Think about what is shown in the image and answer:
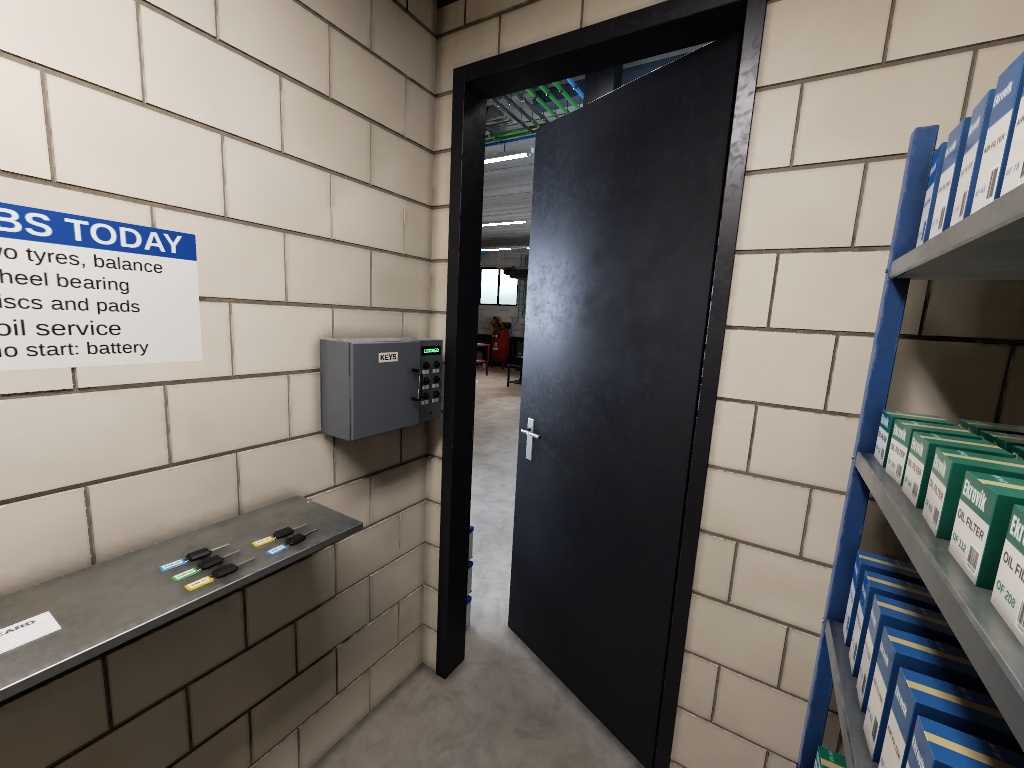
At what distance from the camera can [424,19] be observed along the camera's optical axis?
4.993 feet

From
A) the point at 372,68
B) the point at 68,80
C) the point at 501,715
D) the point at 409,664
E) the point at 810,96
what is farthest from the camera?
the point at 409,664

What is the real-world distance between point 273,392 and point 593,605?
1.421 meters

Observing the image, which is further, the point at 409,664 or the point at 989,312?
the point at 409,664

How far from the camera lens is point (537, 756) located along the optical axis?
1586mm

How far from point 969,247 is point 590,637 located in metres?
1.724

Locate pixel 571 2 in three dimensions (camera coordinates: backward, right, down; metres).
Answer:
(-1.311, 0.182, -1.166)

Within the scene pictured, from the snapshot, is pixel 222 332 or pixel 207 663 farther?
pixel 207 663

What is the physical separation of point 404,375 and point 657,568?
1.086 metres

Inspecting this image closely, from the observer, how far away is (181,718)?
1124mm

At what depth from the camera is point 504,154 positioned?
4.889 metres

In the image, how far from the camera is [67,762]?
3.073 feet

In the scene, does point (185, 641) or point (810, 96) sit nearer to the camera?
point (810, 96)

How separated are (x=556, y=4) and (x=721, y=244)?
36.54 inches

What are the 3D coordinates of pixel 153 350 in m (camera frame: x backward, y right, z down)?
(-0.975, -0.814, -0.076)

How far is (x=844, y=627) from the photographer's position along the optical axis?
0.940m

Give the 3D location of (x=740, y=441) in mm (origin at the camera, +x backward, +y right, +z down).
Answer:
(-1194, 635, 160)

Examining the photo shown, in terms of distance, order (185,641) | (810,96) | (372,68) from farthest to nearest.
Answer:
(372,68) → (185,641) → (810,96)

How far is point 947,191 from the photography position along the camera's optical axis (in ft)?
2.273

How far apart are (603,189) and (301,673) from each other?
197.8 centimetres

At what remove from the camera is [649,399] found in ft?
4.808

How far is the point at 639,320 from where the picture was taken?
148.2 centimetres

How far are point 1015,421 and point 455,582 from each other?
1809mm
